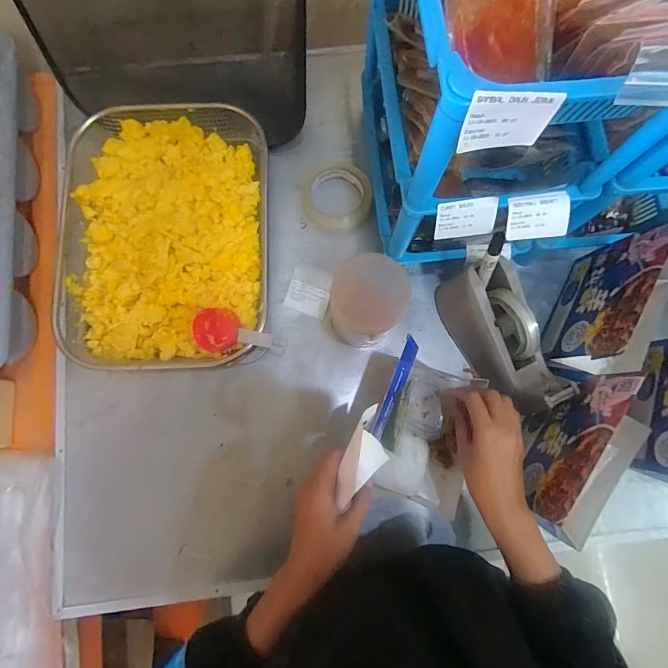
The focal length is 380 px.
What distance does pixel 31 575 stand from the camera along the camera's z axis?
0.48m

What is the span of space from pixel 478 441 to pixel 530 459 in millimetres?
121

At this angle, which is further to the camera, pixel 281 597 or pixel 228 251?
pixel 228 251

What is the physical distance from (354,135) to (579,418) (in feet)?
1.66

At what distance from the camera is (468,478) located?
389 mm

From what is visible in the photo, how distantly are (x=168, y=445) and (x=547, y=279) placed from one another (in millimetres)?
598

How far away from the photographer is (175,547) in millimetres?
488

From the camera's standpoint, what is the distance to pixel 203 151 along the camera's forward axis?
555 millimetres

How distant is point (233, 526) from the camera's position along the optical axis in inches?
19.41

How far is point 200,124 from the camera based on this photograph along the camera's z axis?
544mm

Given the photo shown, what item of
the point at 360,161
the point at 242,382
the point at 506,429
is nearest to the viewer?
the point at 506,429

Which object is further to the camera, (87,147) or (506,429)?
(87,147)

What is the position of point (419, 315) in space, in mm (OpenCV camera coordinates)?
(124, -27, 545)

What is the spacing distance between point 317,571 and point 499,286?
37.1 centimetres

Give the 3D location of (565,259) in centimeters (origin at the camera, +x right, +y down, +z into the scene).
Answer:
(35.8, -11.5, 58.1)

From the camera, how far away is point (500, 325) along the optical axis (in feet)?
1.51

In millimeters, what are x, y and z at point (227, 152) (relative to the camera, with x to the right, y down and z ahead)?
(-159, -272, 562)

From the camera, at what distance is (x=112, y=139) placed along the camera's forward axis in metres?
0.54

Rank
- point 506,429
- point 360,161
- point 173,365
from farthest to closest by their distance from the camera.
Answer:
point 360,161
point 173,365
point 506,429

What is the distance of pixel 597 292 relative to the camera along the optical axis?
46.5cm

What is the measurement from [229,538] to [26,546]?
25.9 cm

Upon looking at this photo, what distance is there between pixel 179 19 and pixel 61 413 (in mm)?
667
